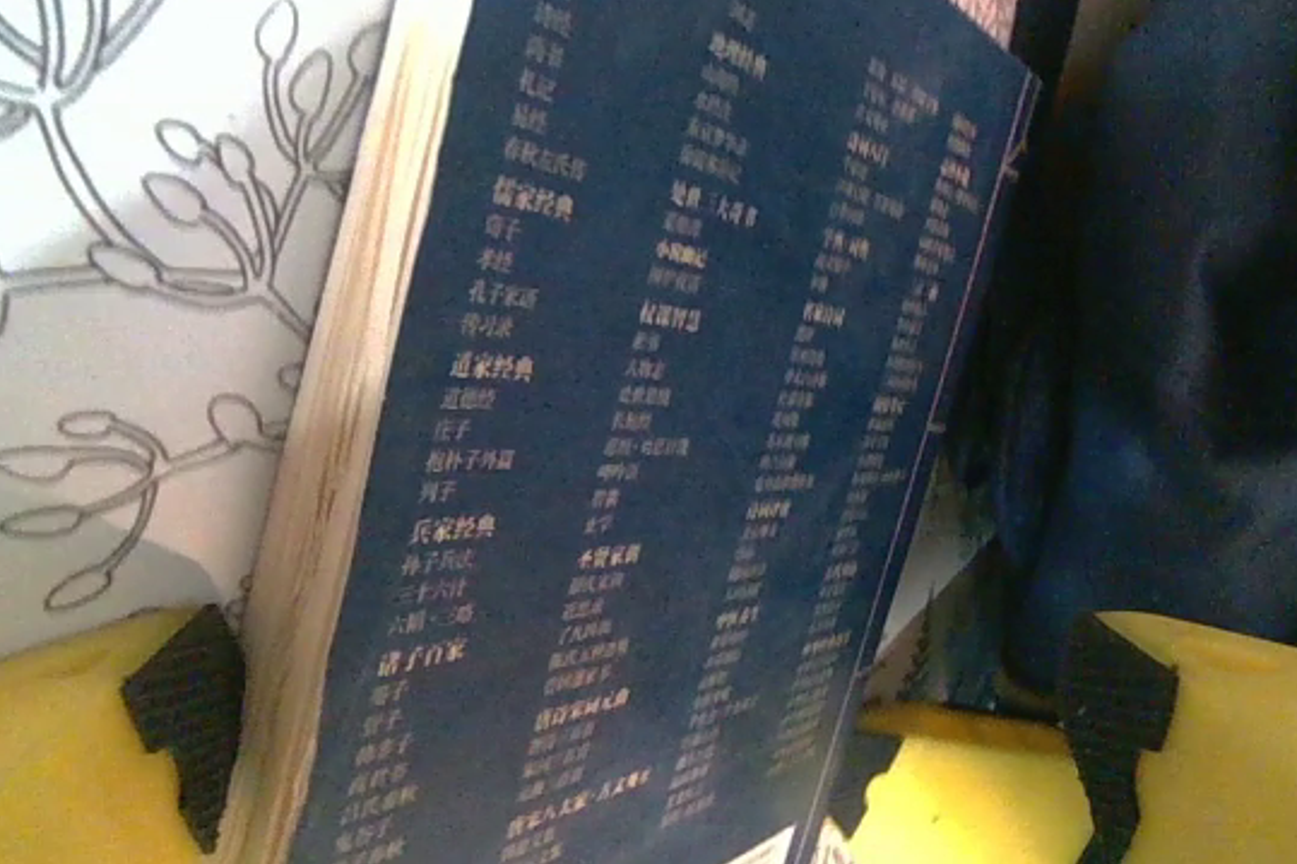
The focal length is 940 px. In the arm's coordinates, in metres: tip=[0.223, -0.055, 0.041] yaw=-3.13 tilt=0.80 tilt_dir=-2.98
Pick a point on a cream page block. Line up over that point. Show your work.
Cream page block: pixel (354, 460)
Where the gripper would land: (537, 582)
Error right in the picture: about -0.019 m
Error up in the picture: about 0.022 m
Picture right, in the arm's axes = (cos(yaw), sin(yaw)) = (cos(-3.13), sin(-3.13)) = (-1.000, -0.012)
Picture up, in the arm's axes = (-sin(yaw), cos(yaw)) = (0.012, -1.000)
Move = error right * picture right + error up * picture up = -0.019 * (-1.000, -0.012) + 0.022 * (0.012, -1.000) = (0.019, -0.022) m
Goal = tip + move = (0.223, -0.055) + (0.019, -0.022) = (0.242, -0.077) m
Distance to move = sqrt(0.019^2 + (-0.022)^2) = 0.029 m
Lined up before moving (within 0.02 m)? 0.029 >= 0.02, so no
